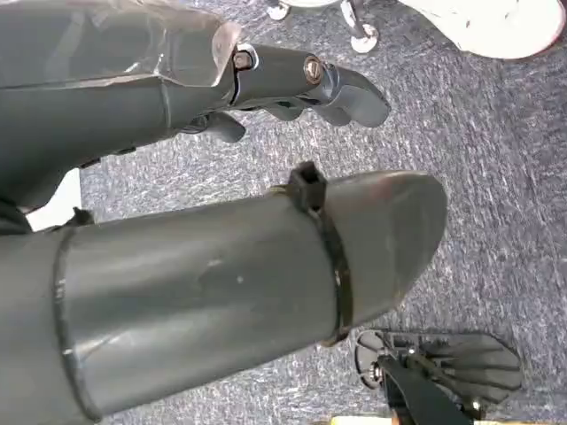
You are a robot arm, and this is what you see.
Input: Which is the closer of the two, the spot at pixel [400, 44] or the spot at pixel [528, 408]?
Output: The spot at pixel [528, 408]
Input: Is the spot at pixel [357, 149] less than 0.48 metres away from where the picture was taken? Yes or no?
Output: No
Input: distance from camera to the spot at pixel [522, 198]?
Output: Around 0.507 metres
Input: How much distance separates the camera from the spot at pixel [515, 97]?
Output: Around 0.518 metres
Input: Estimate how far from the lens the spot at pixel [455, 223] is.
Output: Around 0.552 metres
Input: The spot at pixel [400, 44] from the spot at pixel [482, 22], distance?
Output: Around 0.135 metres
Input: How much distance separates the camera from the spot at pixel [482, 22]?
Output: Around 0.503 metres
